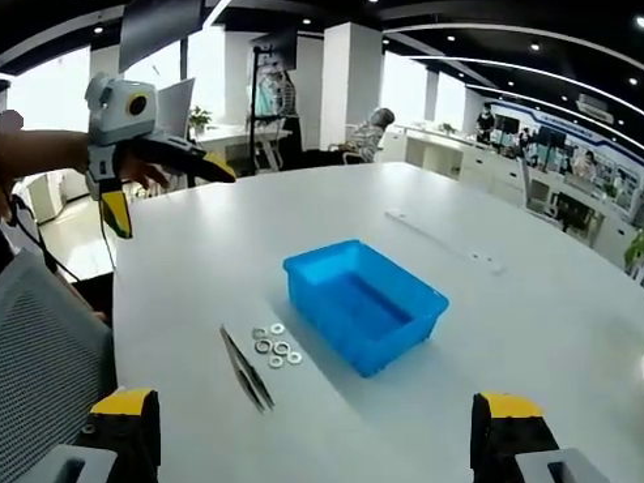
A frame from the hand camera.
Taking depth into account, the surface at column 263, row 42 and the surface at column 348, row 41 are 2.61 m apart.
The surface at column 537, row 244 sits 0.57 m from the camera.
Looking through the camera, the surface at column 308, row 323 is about 0.31 m away.
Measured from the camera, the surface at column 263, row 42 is 1.64 m away.
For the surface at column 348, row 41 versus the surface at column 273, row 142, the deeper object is the surface at column 348, row 41.
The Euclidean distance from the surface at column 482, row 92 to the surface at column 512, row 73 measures 1.17 m.
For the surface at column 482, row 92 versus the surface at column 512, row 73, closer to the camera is the surface at column 512, row 73.
